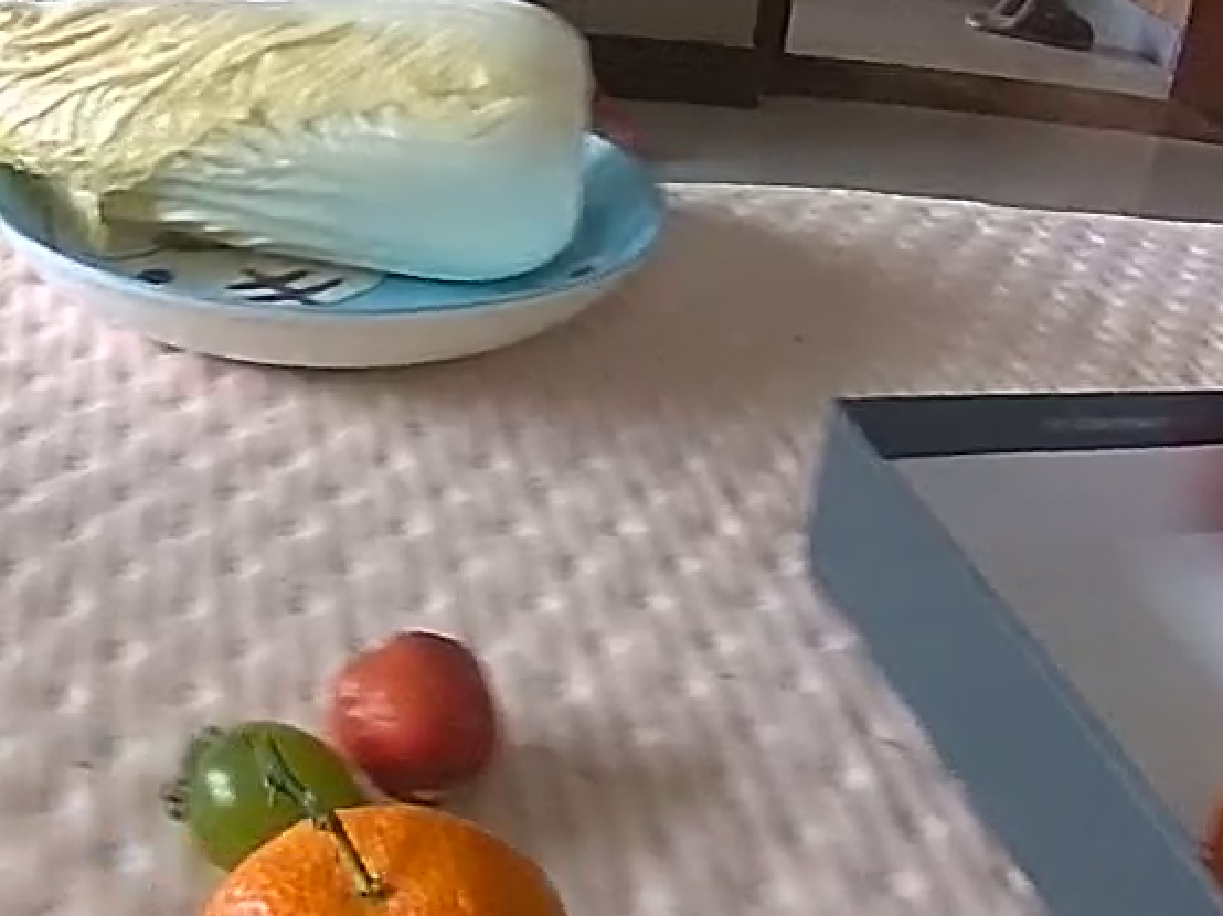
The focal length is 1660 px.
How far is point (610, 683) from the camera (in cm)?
33.7
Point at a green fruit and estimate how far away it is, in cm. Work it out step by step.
Pixel: (252, 778)
Edge pixels: (179, 819), (327, 745)
Apparent size = √((327 - 179)² + (819 - 745)²) = 165 px
Real size ≈ 2.8 cm
Depth = focal length × real size / apparent size = 1660 × 2.8 / 165 = 28.2 cm
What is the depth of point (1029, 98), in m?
2.51
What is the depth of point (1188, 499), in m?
0.39
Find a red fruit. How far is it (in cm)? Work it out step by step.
Pixel: (411, 718)
Edge pixels: (342, 753), (486, 681)
Apparent size = √((486 - 342)² + (753 - 681)²) = 161 px
Real size ≈ 2.8 cm
Depth = focal length × real size / apparent size = 1660 × 2.8 / 161 = 28.9 cm
